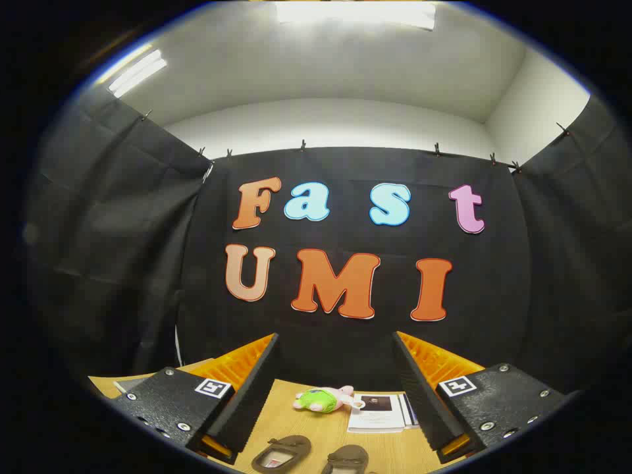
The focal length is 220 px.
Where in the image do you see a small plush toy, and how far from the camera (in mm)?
(322,399), 453 mm

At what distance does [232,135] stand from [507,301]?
2.679 m

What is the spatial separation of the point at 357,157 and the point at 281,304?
0.923 m

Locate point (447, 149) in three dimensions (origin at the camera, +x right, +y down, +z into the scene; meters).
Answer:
(1.146, -0.924, 1.528)

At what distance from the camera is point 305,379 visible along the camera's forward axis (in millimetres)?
741

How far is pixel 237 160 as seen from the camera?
4.542 feet

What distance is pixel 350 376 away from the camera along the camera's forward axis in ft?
2.297

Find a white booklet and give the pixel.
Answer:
(378, 411)

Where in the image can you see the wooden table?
(318, 430)

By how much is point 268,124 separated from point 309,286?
192.7 centimetres

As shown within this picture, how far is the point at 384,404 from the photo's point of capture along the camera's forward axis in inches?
18.79

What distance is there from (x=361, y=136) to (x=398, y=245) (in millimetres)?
1353

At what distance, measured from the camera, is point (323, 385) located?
711mm

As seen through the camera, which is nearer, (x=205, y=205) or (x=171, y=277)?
(x=171, y=277)

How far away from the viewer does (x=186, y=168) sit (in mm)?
1235

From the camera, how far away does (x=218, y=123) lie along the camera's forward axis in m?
2.131

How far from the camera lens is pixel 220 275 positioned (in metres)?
1.057

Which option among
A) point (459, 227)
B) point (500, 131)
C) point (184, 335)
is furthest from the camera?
point (500, 131)

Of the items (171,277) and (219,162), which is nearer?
(171,277)

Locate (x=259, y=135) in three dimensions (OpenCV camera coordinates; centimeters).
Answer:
(-57.4, -113.3, 185.7)
